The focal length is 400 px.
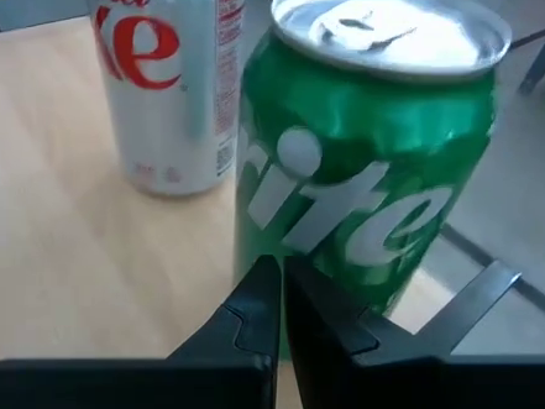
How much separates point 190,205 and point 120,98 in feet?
0.220

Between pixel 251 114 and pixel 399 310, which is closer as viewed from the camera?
pixel 251 114

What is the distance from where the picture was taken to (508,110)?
7.546ft

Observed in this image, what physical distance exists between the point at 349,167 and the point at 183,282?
0.389ft

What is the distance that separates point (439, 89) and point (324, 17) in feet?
0.098

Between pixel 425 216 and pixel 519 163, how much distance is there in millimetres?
2191

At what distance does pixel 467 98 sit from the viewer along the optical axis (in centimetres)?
8.5

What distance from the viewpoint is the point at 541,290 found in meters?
1.431

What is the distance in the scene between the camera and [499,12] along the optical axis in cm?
336.9

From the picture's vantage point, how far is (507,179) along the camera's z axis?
1.863 m

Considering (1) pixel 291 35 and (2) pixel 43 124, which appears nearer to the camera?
(1) pixel 291 35

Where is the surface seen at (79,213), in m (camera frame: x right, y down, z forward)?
(-0.101, 0.004, 0.204)

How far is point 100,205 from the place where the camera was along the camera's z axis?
20.9 centimetres

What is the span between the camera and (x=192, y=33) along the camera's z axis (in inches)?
6.03

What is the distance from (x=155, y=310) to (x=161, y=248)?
3.4 centimetres

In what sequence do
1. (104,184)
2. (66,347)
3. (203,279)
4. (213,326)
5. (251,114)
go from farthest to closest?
(104,184) → (203,279) → (66,347) → (251,114) → (213,326)

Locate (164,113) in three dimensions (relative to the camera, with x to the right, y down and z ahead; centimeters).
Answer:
(-4.7, -4.0, 17.4)

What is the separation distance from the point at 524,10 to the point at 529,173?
2.330 meters

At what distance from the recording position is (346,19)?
0.091 meters

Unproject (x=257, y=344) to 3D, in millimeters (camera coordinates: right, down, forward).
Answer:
(-2, 21, 62)

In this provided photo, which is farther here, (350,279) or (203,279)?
(203,279)

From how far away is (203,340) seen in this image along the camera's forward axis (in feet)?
0.205

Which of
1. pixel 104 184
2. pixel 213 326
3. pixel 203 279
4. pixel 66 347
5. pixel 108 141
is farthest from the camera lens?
pixel 108 141
